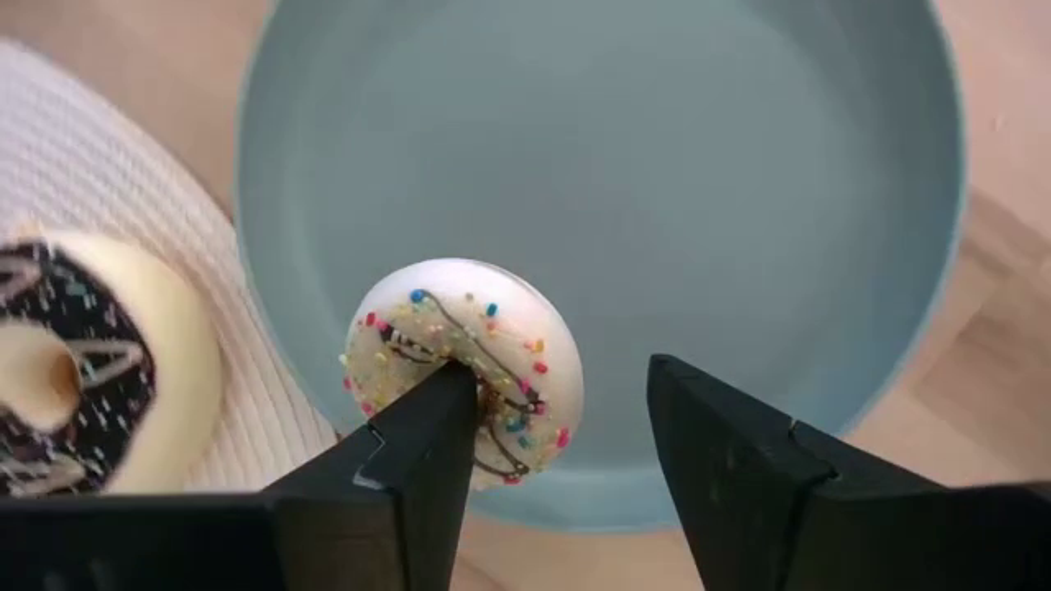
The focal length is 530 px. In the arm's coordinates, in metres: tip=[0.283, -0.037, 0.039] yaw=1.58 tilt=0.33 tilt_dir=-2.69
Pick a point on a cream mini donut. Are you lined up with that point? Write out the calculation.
Cream mini donut: at (477, 353)
Spot straight below the gripper: (573, 386)
Error right in the image ≈ -0.017 m
Error up in the image ≈ 0.009 m
Image right, in the arm's axes = (cos(yaw), sin(yaw)) = (cos(1.58), sin(1.58)) = (-0.009, 1.000)
Image up, in the arm's axes = (-sin(yaw), cos(yaw)) = (-1.000, -0.009)
Move = error right × image right + error up × image up = -0.017 × (-0.009, 1.000) + 0.009 × (-1.000, -0.009) = (-0.009, -0.017) m
New position = tip + move = (0.283, -0.037) + (-0.009, -0.017) = (0.274, -0.054) m
Length of the move = √((-0.009)² + (-0.017)²) = 0.019 m
Lined up (within 0.02 m)? 0.019 < 0.02, so yes
